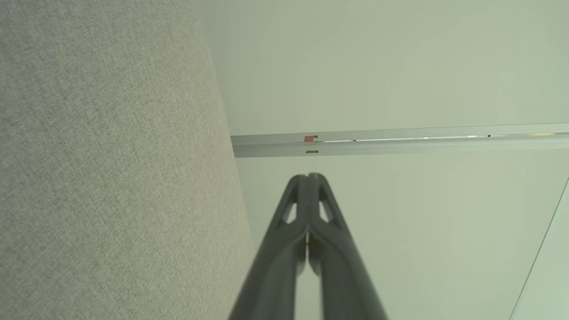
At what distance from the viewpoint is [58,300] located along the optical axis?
17.3 cm

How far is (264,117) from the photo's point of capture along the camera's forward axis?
0.798 metres

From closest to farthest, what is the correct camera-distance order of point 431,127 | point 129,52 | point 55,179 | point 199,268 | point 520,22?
point 55,179, point 129,52, point 199,268, point 520,22, point 431,127

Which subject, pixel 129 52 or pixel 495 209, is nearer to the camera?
pixel 129 52

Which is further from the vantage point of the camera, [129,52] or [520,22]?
[520,22]

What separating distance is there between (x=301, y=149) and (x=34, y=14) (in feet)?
2.293

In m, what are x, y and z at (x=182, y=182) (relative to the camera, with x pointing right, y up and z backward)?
(-0.101, -0.022, -0.306)

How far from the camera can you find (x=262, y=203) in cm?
94.7

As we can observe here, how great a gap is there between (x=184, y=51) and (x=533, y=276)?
1.193m

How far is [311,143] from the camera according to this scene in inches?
32.25

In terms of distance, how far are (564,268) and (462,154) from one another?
0.573 meters

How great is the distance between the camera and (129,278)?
8.97 inches

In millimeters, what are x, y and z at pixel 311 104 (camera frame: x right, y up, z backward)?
(69, 138, -763)

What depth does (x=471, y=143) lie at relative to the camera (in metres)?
0.744

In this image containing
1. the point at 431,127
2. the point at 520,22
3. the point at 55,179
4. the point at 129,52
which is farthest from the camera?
the point at 431,127

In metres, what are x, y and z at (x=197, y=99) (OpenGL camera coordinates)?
(-0.097, 0.069, -0.349)

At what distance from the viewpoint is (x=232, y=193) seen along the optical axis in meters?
0.466

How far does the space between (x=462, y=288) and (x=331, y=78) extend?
2.787 feet

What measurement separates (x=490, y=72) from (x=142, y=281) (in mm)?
761

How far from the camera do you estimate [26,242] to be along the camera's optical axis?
0.156 m

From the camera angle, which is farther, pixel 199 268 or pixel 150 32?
pixel 199 268

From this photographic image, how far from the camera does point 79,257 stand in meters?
0.187

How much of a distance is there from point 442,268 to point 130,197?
1.024 metres
